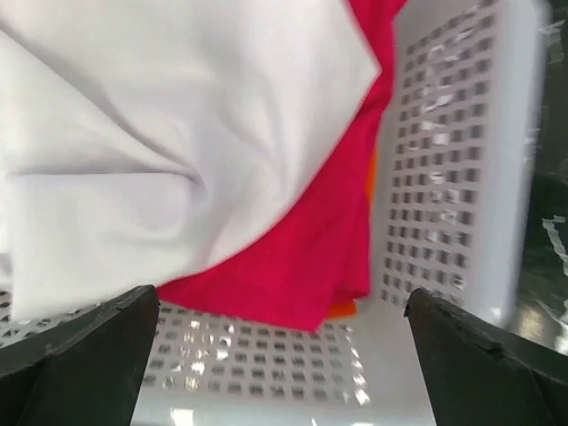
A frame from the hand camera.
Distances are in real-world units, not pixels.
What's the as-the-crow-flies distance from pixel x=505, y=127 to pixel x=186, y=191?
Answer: about 152 millimeters
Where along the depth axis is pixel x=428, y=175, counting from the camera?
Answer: about 236 millimeters
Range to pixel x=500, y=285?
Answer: about 196 millimeters
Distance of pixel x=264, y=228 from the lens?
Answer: about 233 millimeters
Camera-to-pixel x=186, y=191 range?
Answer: about 221 millimeters
